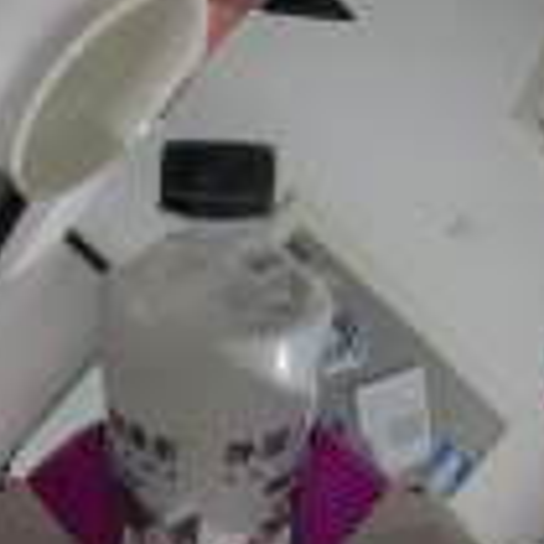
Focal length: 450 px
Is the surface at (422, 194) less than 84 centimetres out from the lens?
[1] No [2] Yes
1
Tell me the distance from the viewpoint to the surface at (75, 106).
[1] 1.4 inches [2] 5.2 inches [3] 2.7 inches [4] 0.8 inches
2
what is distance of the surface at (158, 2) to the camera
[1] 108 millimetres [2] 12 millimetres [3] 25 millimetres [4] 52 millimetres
1
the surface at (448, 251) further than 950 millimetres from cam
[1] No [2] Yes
2
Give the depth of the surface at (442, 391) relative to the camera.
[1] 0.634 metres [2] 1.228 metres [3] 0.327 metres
2
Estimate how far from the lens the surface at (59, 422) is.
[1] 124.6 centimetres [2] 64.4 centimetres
2
